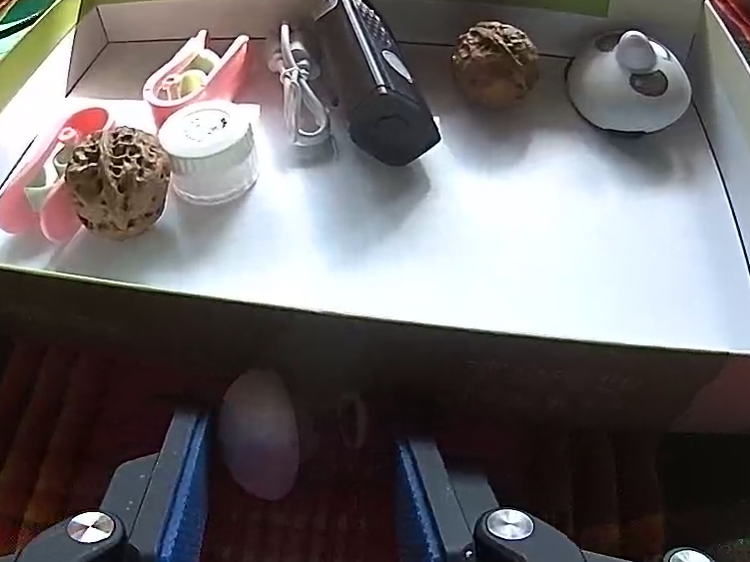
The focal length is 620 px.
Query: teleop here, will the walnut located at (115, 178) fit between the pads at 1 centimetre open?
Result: no
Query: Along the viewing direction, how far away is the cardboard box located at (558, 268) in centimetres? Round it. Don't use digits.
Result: fifteen centimetres
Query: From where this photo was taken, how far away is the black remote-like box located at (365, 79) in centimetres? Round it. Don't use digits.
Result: sixteen centimetres
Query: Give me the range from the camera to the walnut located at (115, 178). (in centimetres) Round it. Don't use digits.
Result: fifteen centimetres
